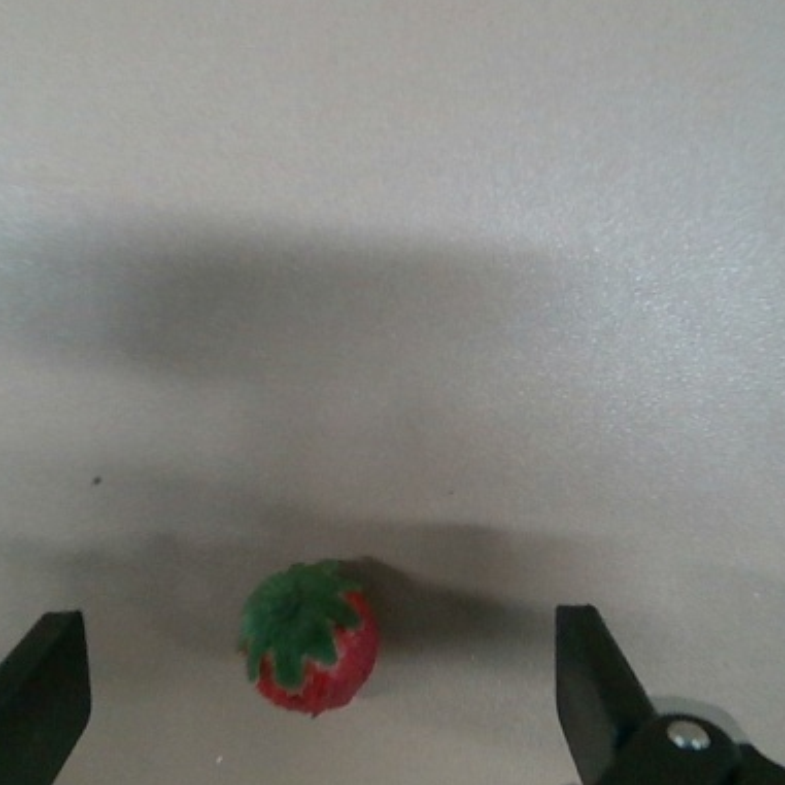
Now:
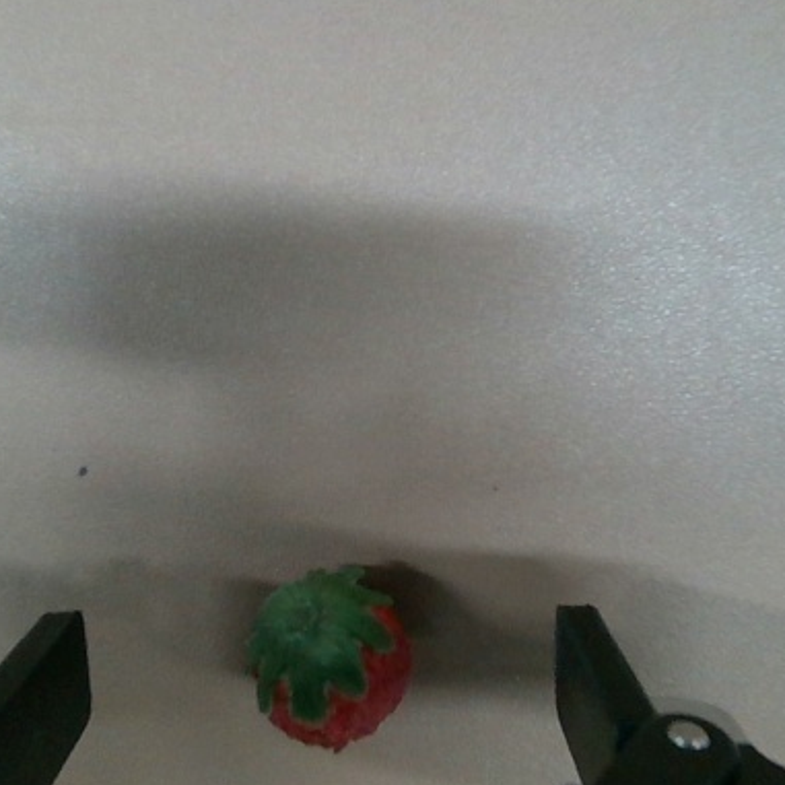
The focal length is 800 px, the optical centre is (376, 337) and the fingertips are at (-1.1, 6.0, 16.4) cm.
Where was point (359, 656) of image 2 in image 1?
[332, 634]
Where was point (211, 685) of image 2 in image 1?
[206, 659]
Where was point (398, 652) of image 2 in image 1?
[368, 629]
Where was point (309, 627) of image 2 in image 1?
[290, 610]
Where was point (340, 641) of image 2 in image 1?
[316, 621]
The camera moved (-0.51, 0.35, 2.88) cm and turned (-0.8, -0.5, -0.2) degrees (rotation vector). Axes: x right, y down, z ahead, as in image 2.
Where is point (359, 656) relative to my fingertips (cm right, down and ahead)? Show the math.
Same point in image 1: (332, 634)
Lens distortion: small
With the camera's turn undone = (332, 634) rotated by (0.8, 0.5, 0.2) degrees = (338, 621)
Parallax in y = 621 − 656 = -35 px
Pixels from centre = 621 − 337 = 284 px
Depth = (focal length × move down − pixels from centre × move ahead) ÷ parallax = (800 × 0.35 − 284 × 2.88) ÷ (-35) = (280 − 817.92) ÷ (-35) = -537.92 ÷ (-35) = 15.4 cm
Right of the camera = (x − centre x) × depth ÷ focal length = (359 − 376) × 15.4 ÷ 800 = -0.3 cm
Down from the camera = (y − centre y) × depth ÷ focal length = (656 − 337) × 15.4 ÷ 800 = 6.1 cm
Offset = (right, down, depth) − fingertips = (-0.3, 6.1, 15.4) − (-1.1, 6.0, 16.4) = (0.8, 0.1, -1.0) cm
Would the fingertips close on that exact spot? yes
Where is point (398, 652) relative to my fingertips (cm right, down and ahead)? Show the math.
Same point in image 1: (368, 629)
Lens distortion: small
With the camera's turn undone = (368, 629) rotated by (0.8, 0.5, 0.2) degrees = (374, 616)
Parallax in y = 616 − 652 = -36 px
Pixels from centre = 616 − 337 = 279 px
Depth = (focal length × move down − pixels from centre × move ahead) ÷ parallax = (800 × 0.35 − 279 × 2.88) ÷ (-36) = (280 − 803.52) ÷ (-36) = -523.52 ÷ (-36) = 14.5 cm
Right of the camera = (x − centre x) × depth ÷ focal length = (398 − 376) × 14.5 ÷ 800 = 0.4 cm
Down from the camera = (y − centre y) × depth ÷ focal length = (652 − 337) × 14.5 ÷ 800 = 5.7 cm
Offset = (right, down, depth) − fingertips = (0.4, 5.7, 14.5) − (-1.1, 6.0, 16.4) = (1.5, -0.3, -1.9) cm
Would the fingertips close on that exact spot? yes
